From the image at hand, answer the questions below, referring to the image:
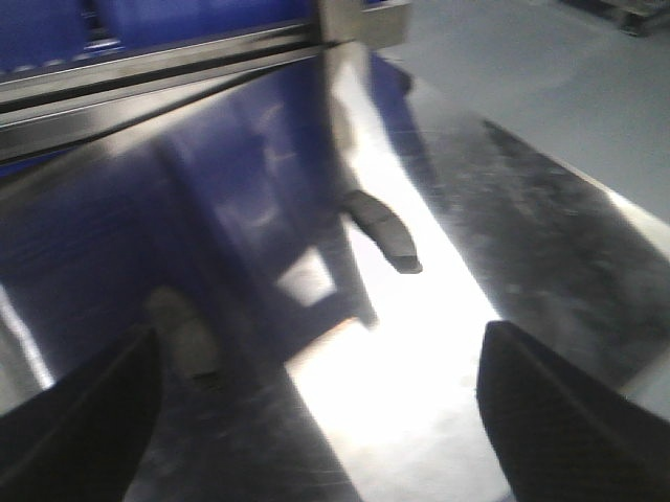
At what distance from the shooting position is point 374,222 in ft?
1.54

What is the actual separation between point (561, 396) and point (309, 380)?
287mm

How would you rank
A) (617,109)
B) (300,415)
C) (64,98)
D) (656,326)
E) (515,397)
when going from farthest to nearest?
(617,109) > (64,98) > (656,326) > (300,415) > (515,397)

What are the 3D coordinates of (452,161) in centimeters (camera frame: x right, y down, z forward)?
(13.6, -6.9, 53.8)

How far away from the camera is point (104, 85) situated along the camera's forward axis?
632 mm

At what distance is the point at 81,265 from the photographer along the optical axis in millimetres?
461

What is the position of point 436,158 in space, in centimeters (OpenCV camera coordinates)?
(12.0, -7.3, 54.7)

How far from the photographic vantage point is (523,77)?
2.03 m

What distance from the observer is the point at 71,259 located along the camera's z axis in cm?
46.6

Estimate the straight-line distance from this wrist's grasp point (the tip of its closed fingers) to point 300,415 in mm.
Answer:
242

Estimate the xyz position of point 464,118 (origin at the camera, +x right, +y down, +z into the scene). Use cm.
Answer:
(16.5, -12.6, 60.1)

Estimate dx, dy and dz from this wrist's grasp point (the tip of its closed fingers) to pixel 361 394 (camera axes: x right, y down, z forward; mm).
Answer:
(26, 83, 229)

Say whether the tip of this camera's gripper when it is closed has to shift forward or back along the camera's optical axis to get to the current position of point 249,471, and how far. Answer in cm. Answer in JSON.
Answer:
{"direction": "forward", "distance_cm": 19.8}

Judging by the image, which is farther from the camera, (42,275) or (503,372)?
(42,275)

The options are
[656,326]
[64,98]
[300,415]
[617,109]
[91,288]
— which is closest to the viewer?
[300,415]

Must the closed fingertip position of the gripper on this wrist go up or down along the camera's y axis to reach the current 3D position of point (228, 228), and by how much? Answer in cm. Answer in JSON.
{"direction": "up", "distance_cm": 2.9}

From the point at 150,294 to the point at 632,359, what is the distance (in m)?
0.37

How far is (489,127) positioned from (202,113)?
0.33 metres

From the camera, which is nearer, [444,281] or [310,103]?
[444,281]

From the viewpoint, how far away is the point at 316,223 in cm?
49.1

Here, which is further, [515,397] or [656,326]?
[656,326]

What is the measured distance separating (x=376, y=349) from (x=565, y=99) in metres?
1.86

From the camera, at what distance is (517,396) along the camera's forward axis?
0.336ft

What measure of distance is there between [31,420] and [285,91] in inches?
23.68

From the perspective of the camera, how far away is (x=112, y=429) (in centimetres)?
9.4

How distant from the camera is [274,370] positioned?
0.37 m

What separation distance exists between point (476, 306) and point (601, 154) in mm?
1614
